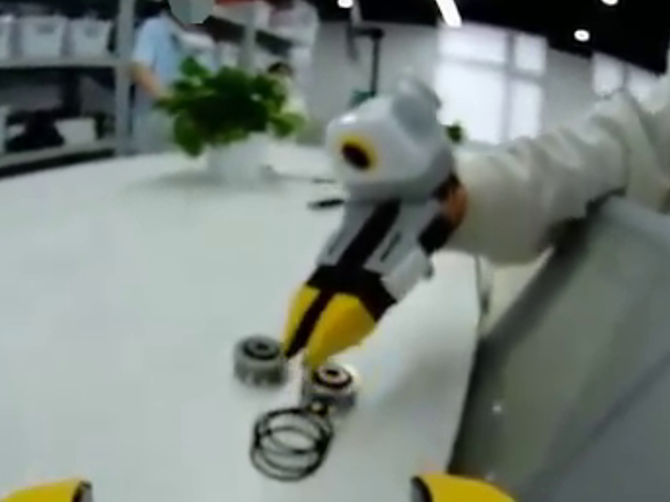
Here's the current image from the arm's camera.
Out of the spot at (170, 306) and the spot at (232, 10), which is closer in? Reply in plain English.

Checking the spot at (170, 306) against the spot at (232, 10), the one with less depth is the spot at (170, 306).

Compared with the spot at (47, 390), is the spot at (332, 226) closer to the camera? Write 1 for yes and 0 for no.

0

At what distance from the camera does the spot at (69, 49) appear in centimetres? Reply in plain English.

The spot at (69, 49) has a depth from the camera of 180.6 cm.

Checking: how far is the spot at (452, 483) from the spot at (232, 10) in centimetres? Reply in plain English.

The distance from the spot at (452, 483) to the spot at (232, 10) is 395.7 cm.

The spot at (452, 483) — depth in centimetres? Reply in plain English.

Along the camera's viewing axis, the spot at (452, 483) is 10.1 cm out.

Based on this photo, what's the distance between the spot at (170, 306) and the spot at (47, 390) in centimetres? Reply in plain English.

Going straight from the spot at (170, 306) to the spot at (47, 390) covers 15.6 cm.

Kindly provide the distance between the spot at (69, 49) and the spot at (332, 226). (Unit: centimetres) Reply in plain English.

The real-world distance between the spot at (69, 49) and the spot at (332, 226) is approximately 215.1 cm.

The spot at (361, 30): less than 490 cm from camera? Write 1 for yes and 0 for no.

1

